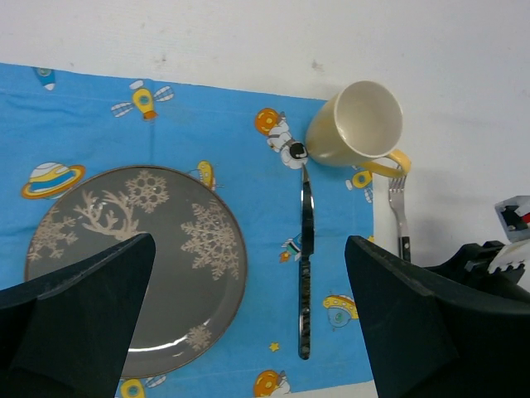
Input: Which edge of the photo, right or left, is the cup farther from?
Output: left
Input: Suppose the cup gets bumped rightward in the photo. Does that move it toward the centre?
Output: no
